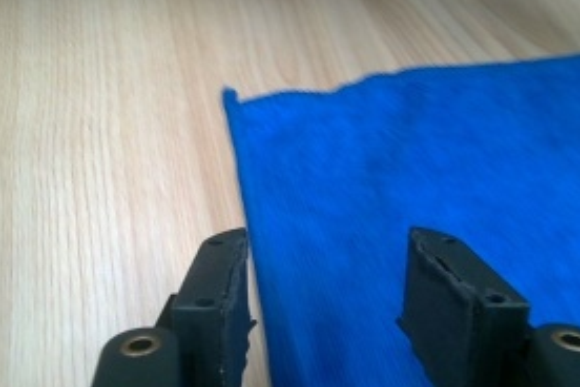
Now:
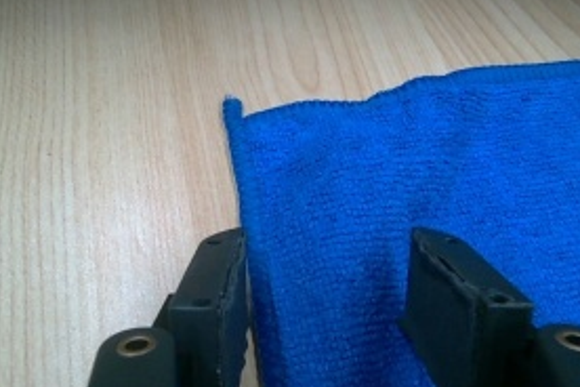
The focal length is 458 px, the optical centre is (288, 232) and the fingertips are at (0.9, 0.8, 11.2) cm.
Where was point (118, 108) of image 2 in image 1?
[142, 95]
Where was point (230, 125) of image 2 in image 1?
[229, 110]
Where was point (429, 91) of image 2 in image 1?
[383, 85]
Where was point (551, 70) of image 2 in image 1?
[479, 71]
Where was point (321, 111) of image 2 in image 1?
[299, 101]
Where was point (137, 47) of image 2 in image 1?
[154, 49]
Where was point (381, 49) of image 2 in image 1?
[346, 53]
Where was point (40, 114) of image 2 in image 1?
[81, 102]
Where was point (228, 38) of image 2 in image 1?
[226, 44]
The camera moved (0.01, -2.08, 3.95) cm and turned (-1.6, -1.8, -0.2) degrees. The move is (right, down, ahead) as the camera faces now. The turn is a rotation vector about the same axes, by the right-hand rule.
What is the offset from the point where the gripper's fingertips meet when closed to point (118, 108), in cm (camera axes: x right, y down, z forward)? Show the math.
Match in image 1: (142, 95)
Lens distortion: small
With the camera's turn undone = (142, 95) rotated by (1.6, 1.8, 0.2) degrees = (157, 82)
Disparity in x = 157 - 118 = 39 px
Pixels from centre = 157 - 288 = -131 px
Depth = (focal length × move right - pixels from centre × move ahead) / disparity = (458 × 0.01 - (-131) × 3.95) / 39 = (4.58 - (-517.45)) / 39 = 522.03 / 39 = 13.4 cm
Right of the camera = (x - centre x) × depth / focal length = (118 - 288) × 13.4 / 458 = -5.0 cm
Down from the camera = (y - centre y) × depth / focal length = (108 - 232) × 13.4 / 458 = -3.6 cm
From the fingertips = (right, down, depth) - fingertips = (-5.0, -3.6, 13.4) - (0.9, 0.8, 11.2) = (-5.9, -4.4, 2.2) cm
Between the fingers? no
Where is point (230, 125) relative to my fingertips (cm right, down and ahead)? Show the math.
Match in image 1: (229, 110)
Lens distortion: small
With the camera's turn undone = (229, 110) rotated by (1.6, 1.8, 0.2) degrees = (244, 96)
Disparity in y = 96 - 125 = -29 px
Pixels from centre = 96 - 232 = -136 px
Depth = (focal length × move down - pixels from centre × move ahead) / disparity = (458 × (-2.08) - (-136) × 3.95) / (-29) = (-952.64 - (-537.2)) / (-29) = -415.44 / (-29) = 14.3 cm
Right of the camera = (x - centre x) × depth / focal length = (230 - 288) × 14.3 / 458 = -1.8 cm
Down from the camera = (y - centre y) × depth / focal length = (125 - 232) × 14.3 / 458 = -3.3 cm
From the fingertips = (right, down, depth) - fingertips = (-1.8, -3.3, 14.3) - (0.9, 0.8, 11.2) = (-2.7, -4.1, 3.1) cm
Between the fingers? no
